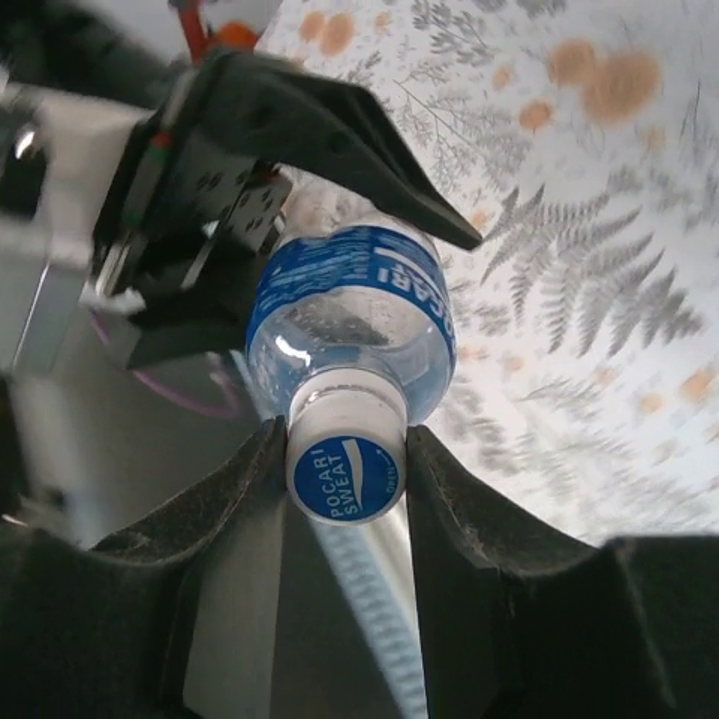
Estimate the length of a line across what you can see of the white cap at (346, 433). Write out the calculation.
Actual size ~ 3.8 cm
Endpoints: (344, 525), (348, 369)
Size in pixels = sqrt((348 - 344)**2 + (525 - 369)**2) = 156 px
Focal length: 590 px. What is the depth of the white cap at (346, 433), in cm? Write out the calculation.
Depth = focal length * actual size / size in pixels = 590 * 3.8 / 156 = 14.4 cm
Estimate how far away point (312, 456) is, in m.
0.13
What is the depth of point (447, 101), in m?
0.46
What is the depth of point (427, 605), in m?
0.11
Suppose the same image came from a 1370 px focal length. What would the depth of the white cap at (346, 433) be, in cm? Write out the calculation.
Depth = focal length * actual size / size in pixels = 1370 * 3.8 / 156 = 33.4 cm
